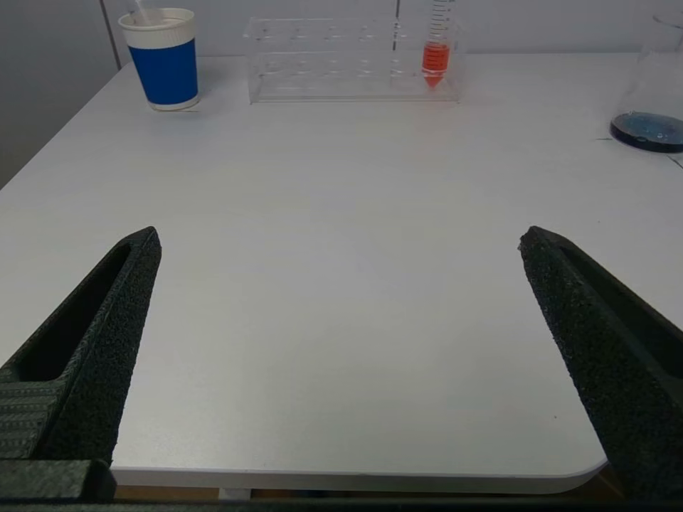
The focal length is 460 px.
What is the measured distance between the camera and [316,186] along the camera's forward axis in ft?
1.27

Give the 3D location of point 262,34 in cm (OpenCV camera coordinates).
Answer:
(-10.1, -28.3, 57.5)

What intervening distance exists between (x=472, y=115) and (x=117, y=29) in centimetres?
53.4

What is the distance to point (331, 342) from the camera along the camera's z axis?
265 millimetres

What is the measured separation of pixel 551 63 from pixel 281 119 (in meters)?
0.38

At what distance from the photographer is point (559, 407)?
0.782 feet

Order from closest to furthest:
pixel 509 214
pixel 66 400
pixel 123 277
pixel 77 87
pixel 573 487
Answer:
pixel 66 400, pixel 123 277, pixel 573 487, pixel 509 214, pixel 77 87

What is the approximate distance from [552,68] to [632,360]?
0.62 meters

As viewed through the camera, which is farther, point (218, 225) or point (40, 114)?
point (40, 114)

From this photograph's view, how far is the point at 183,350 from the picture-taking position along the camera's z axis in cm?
25.7

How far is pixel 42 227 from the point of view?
1.114 feet

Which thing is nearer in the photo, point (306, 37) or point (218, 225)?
point (218, 225)

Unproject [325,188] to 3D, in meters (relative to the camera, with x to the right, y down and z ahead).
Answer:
(-0.014, -0.056, 0.385)

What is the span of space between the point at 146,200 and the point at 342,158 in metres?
0.18

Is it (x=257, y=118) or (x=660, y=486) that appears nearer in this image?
(x=660, y=486)

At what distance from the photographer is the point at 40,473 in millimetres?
57

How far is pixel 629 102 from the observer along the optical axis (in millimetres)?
451

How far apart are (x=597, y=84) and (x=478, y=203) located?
0.32 meters

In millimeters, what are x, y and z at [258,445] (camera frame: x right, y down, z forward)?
(-40, 91, 217)

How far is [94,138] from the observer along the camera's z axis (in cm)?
45.3

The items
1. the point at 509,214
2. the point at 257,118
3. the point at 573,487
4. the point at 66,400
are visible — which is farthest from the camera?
the point at 257,118

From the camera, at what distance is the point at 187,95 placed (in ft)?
1.68

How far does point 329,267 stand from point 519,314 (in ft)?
0.40
